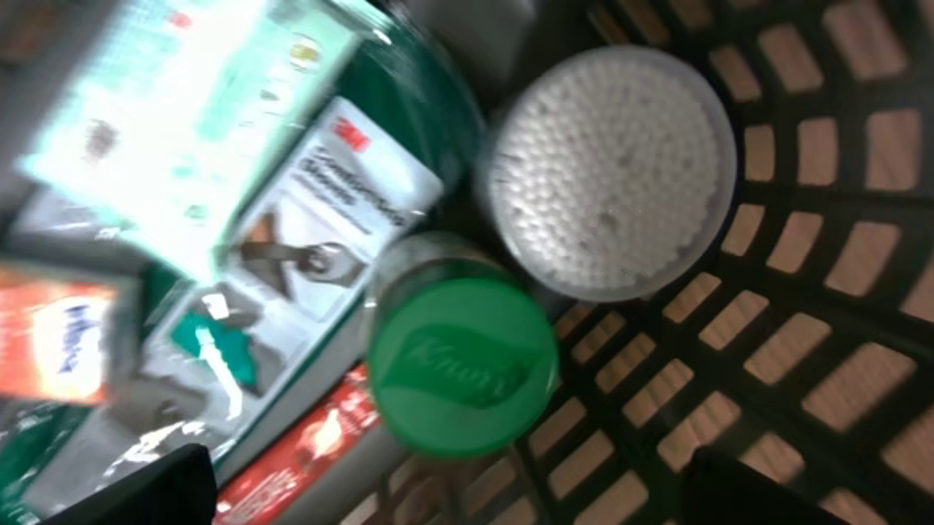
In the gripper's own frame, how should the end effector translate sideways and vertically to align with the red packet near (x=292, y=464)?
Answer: 7.6 cm left, 11.9 cm down
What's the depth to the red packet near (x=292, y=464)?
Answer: 25.7 cm
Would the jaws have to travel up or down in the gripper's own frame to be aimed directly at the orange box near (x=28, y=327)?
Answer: down
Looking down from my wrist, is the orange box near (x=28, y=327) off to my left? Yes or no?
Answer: yes
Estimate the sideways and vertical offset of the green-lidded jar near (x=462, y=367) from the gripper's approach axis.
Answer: 0.5 cm right, 2.5 cm down
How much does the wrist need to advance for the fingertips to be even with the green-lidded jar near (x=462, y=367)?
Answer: 7.0 cm
